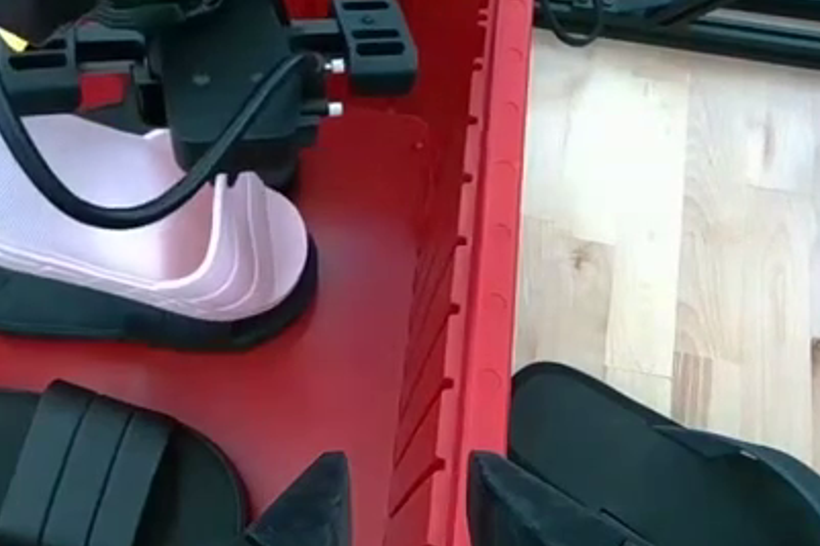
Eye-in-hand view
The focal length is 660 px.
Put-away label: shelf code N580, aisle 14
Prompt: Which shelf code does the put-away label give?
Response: The label gives shelf code N580.

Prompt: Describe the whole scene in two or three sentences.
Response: A red plastic bin sits on a light wooden surface, holding a pale pink shoe with a black sole and a black slide with a banded strap. Another black piece of open footwear is outside the bin at the lower right. Dark gripper fingers show at the bottom edge, and a black mechanical device with a cable is at the upper left.

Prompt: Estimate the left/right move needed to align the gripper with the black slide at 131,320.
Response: My estimate is 15.2cm to the left.

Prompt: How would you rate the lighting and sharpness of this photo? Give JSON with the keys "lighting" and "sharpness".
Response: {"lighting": "bright, with a washed-out glare on the tabletop", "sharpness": "slightly soft"}

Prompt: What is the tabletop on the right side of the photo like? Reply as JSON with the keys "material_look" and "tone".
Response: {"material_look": "wood planks", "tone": "light"}

